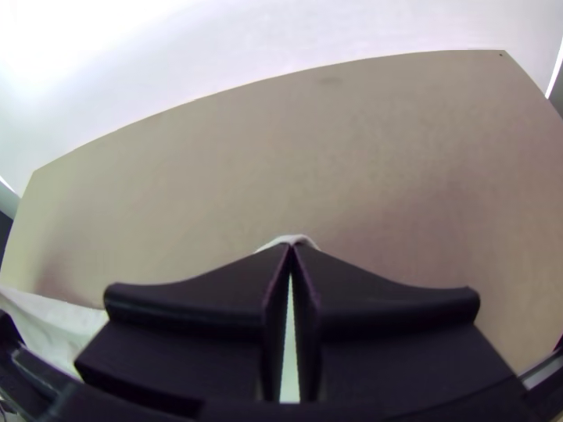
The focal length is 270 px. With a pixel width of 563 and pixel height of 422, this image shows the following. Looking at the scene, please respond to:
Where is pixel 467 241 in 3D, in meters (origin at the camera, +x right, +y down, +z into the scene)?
(0.155, 0.031, 0.185)

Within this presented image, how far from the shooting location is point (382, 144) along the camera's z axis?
253 millimetres

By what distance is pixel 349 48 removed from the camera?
33.6 centimetres

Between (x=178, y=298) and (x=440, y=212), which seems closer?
(x=178, y=298)

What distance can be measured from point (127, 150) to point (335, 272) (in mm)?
442

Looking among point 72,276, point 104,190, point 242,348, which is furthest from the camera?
point 104,190

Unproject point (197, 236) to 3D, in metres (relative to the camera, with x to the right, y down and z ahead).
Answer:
(-0.087, 0.028, 0.269)

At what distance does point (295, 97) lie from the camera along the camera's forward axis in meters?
0.32

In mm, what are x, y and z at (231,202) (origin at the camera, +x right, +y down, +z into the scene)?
(-52, -9, 277)

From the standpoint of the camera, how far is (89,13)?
0.25m

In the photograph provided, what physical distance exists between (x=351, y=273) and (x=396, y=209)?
174 mm

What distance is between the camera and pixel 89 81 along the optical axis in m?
0.36

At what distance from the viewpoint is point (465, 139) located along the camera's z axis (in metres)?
0.22

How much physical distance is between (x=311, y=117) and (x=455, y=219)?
7.66 inches

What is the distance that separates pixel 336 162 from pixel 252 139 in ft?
0.36

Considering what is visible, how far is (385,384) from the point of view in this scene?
1.20 inches

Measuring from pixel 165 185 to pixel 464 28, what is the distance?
0.51 meters

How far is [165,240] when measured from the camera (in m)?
0.28

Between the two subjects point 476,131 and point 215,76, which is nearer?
point 476,131

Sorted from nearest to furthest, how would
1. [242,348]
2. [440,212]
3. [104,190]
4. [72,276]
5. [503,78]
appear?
[242,348] → [440,212] → [503,78] → [72,276] → [104,190]

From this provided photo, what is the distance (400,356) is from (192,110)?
422 mm

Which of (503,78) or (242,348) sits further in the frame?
(503,78)

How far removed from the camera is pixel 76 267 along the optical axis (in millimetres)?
310
